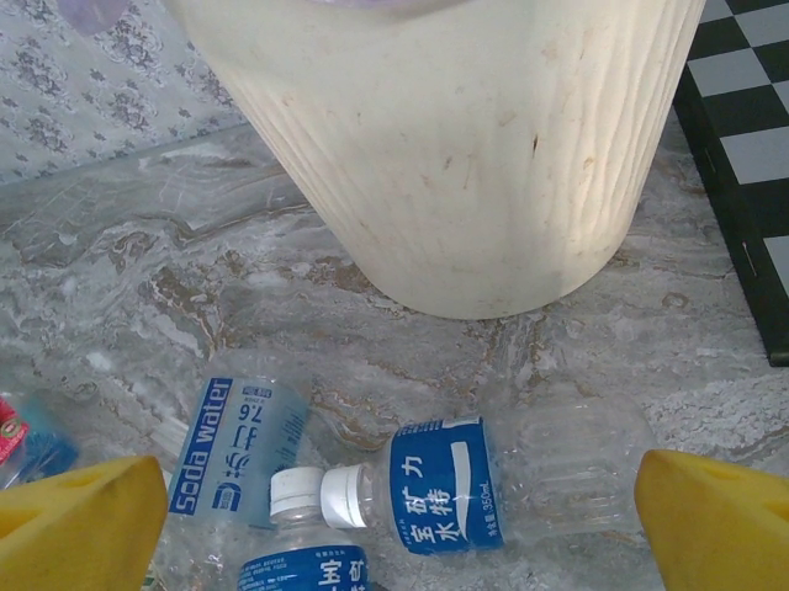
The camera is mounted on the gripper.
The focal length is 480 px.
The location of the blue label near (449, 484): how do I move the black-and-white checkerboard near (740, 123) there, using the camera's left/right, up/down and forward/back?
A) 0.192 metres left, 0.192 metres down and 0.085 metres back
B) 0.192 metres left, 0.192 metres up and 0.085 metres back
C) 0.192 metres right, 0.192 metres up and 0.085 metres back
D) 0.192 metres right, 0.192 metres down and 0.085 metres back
A
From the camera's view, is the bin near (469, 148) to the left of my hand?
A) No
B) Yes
A
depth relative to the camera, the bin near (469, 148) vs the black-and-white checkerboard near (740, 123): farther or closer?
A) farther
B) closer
B
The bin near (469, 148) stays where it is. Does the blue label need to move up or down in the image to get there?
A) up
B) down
A
